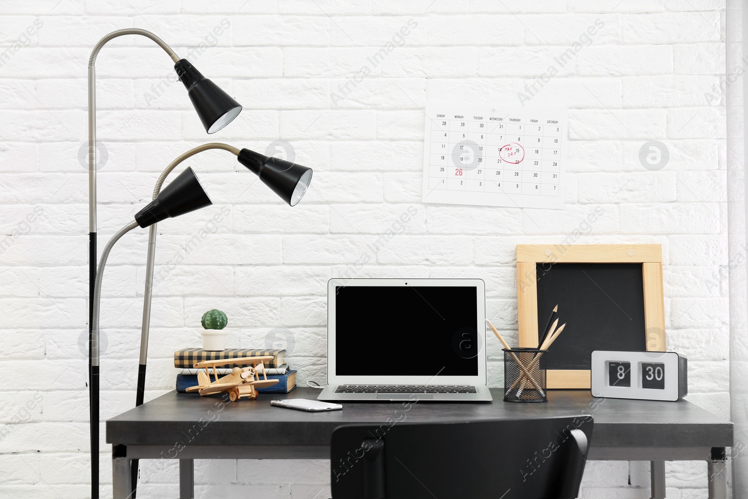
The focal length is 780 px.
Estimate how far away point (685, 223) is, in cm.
170.2
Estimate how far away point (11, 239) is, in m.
1.717
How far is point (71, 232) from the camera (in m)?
1.723
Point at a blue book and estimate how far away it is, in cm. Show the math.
Location: (272, 389)
Endpoints: (176, 381), (295, 383)
Apparent span = sqrt((295 - 176)**2 + (383 - 381)**2) = 119 px
Physical span ~ 23.7 cm
Depth = focal length * physical span / apparent span = 780 * 23.7 / 119 = 155.3 cm
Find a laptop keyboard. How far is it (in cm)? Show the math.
Location: (406, 389)
Endpoints: (335, 389), (477, 390)
Apparent span = sqrt((477 - 335)**2 + (390 - 389)**2) = 142 px
Physical span ~ 28.5 cm
Depth = focal length * physical span / apparent span = 780 * 28.5 / 142 = 156.5 cm
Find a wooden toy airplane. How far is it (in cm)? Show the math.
Location: (234, 379)
Endpoints: (187, 388), (278, 380)
Apparent span = sqrt((278 - 187)**2 + (388 - 380)**2) = 91 px
Physical span ~ 17.7 cm
Depth = focal length * physical span / apparent span = 780 * 17.7 / 91 = 151.7 cm
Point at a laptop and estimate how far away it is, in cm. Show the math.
Location: (406, 340)
Endpoints: (327, 340), (485, 339)
Apparent span = sqrt((485 - 327)**2 + (340 - 339)**2) = 158 px
Physical span ~ 32.0 cm
Depth = focal length * physical span / apparent span = 780 * 32.0 / 158 = 158.0 cm
